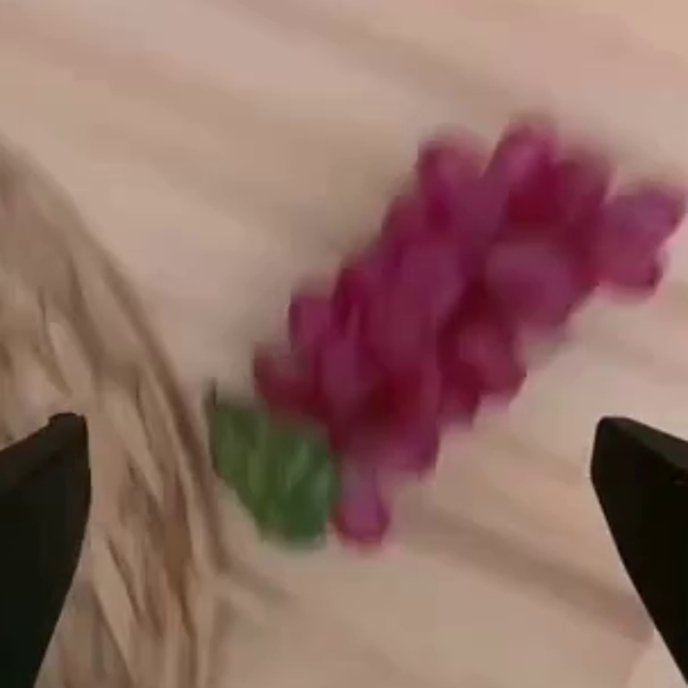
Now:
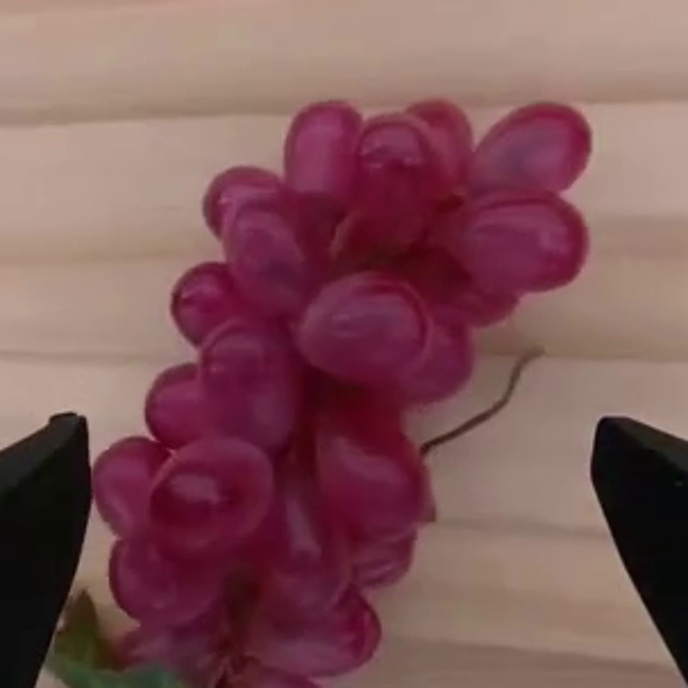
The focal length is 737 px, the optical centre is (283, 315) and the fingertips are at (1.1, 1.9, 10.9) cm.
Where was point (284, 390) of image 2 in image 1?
[453, 297]
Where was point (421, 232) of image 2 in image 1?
[574, 231]
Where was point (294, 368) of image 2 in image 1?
[462, 284]
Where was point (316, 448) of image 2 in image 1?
[458, 339]
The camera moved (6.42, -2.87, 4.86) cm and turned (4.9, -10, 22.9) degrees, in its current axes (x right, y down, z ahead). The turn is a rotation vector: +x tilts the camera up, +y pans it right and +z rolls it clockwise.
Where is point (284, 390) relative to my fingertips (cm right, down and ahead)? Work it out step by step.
Match in image 1: (453, 297)
Lens distortion: small
Corrected for the turn = (453, 297) rotated by (-4.9, 10, -22.9) degrees = (582, 265)
Parallax in x = 582 - 284 = 298 px
Pixels from centre = 582 - 283 = 299 px
Depth = (focal length * move right - pixels from centre * move ahead) / parallax = (737 * 6.42 - 299 * 4.86) / 298 = (4731.54 - 1453.14) / 298 = 3278.4 / 298 = 11.0 cm
Right of the camera = (x - centre x) * depth / focal length = (284 - 283) * 11.0 / 737 = 0.0 cm
Down from the camera = (y - centre y) * depth / focal length = (390 - 315) * 11.0 / 737 = 1.1 cm
From the fingertips = (right, down, depth) - fingertips = (0.0, 1.1, 11.0) - (1.1, 1.9, 10.9) = (-1.1, -0.8, 0.1) cm
Is that point where the fingertips would close? yes
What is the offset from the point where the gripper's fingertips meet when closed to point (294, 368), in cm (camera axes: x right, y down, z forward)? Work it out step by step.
Match in image 1: (462, 284)
Lens distortion: small
Corrected for the turn = (462, 284) rotated by (-4.9, 10, -22.9) degrees = (586, 248)
Parallax in x = 586 - 294 = 292 px
Pixels from centre = 586 - 283 = 303 px
Depth = (focal length * move right - pixels from centre * move ahead) / parallax = (737 * 6.42 - 303 * 4.86) / 292 = (4731.54 - 1472.58) / 292 = 3258.96 / 292 = 11.2 cm
Right of the camera = (x - centre x) * depth / focal length = (294 - 283) * 11.2 / 737 = 0.2 cm
Down from the camera = (y - centre y) * depth / focal length = (368 - 315) * 11.2 / 737 = 0.8 cm
From the fingertips = (right, down, depth) - fingertips = (0.2, 0.8, 11.2) - (1.1, 1.9, 10.9) = (-0.9, -1.1, 0.3) cm
Is that point where the fingertips would close? maybe
